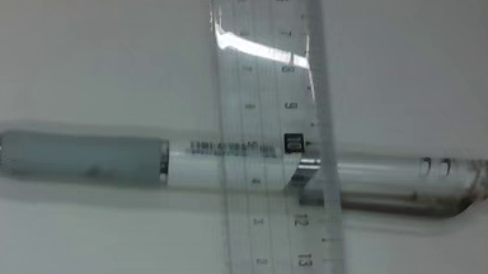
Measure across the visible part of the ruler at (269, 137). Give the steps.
Real span ≈ 2.8 cm
Edge pixels: (223, 141), (332, 134)
Span in the image = √((332 - 223)² + (141 - 134)²) = 109 px
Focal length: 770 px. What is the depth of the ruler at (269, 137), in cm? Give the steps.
Depth = focal length · real span / span in the image = 770 · 2.8 / 109 = 19.8 cm
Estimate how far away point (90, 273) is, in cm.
18.9
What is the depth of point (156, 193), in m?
0.193
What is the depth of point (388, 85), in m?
0.206
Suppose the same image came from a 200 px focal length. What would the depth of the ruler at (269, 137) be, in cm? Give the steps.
Depth = focal length · real span / span in the image = 200 · 2.8 / 109 = 5.1 cm
